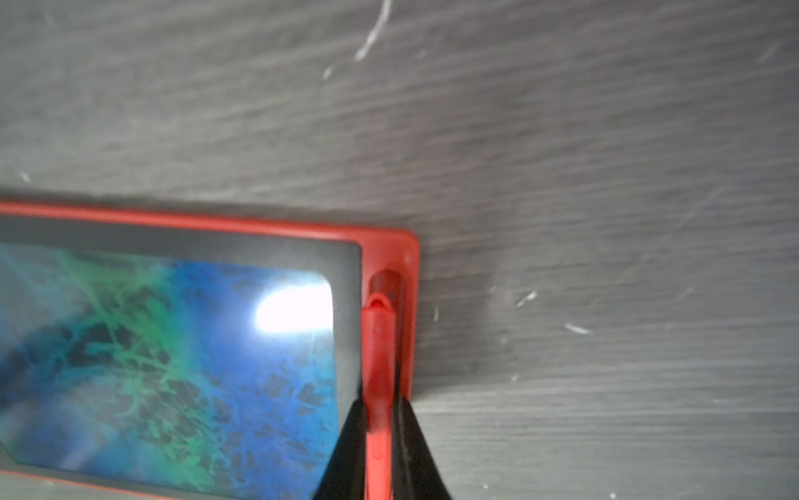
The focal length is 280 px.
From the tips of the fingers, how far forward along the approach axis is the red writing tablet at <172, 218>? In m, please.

0.010 m

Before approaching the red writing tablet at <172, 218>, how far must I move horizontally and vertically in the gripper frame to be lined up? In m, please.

left: 0.061 m, up: 0.061 m

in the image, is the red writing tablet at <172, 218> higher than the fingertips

yes

